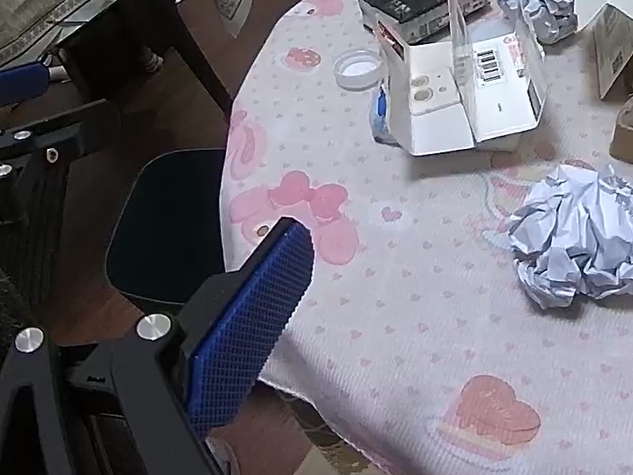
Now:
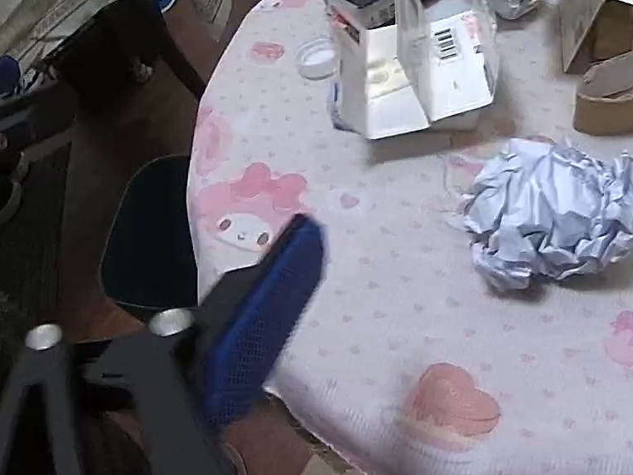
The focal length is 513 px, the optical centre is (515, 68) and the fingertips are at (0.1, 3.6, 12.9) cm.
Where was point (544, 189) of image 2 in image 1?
[591, 214]
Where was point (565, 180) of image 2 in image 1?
[610, 207]
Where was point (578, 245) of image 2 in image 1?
[619, 268]
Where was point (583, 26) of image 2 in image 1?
[622, 57]
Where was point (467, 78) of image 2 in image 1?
[511, 101]
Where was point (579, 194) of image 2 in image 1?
[623, 220]
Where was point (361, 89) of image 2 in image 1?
[406, 105]
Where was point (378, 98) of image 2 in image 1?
[422, 115]
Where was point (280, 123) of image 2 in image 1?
[318, 132]
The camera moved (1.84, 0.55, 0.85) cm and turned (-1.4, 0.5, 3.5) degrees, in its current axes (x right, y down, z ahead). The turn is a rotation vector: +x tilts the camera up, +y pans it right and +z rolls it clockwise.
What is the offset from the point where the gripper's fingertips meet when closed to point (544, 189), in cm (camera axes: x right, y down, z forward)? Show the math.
In image 1: (591, 214)
Lens distortion: small
Corrected for the turn = (591, 214) rotated by (1.4, -0.5, -3.5) degrees = (594, 196)
Parallax in x = 594 − 544 = 50 px
Pixels from centre = 594 − 515 = 79 px
Depth = (focal length × move right − pixels from centre × move ahead) / parallax = (513 × 1.84 − 79 × 0.85) / 50 = (943.92 − 67.15) / 50 = 876.77 / 50 = 17.5 cm
Right of the camera = (x − centre x) × depth / focal length = (544 − 515) × 17.5 / 513 = 1.0 cm
Down from the camera = (y − centre y) × depth / focal length = (189 − 68) × 17.5 / 513 = 4.1 cm
From the fingertips = (right, down, depth) − fingertips = (1.0, 4.1, 17.5) − (0.1, 3.6, 12.9) = (0.9, 0.5, 4.6) cm
Between the fingers? no
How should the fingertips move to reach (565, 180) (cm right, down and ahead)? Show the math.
In image 1: (610, 207)
Lens distortion: small
Corrected for the turn = (610, 207) rotated by (1.4, -0.5, -3.5) degrees = (613, 188)
Parallax in x = 613 − 565 = 48 px
Pixels from centre = 613 − 515 = 98 px
Depth = (focal length × move right − pixels from centre × move ahead) / parallax = (513 × 1.84 − 98 × 0.85) / 48 = (943.92 − 83.3) / 48 = 860.62 / 48 = 17.9 cm
Right of the camera = (x − centre x) × depth / focal length = (565 − 515) × 17.9 / 513 = 1.7 cm
Down from the camera = (y − centre y) × depth / focal length = (180 − 68) × 17.9 / 513 = 3.9 cm
From the fingertips = (right, down, depth) − fingertips = (1.7, 3.9, 17.9) − (0.1, 3.6, 12.9) = (1.6, 0.3, 5.0) cm
Between the fingers? no
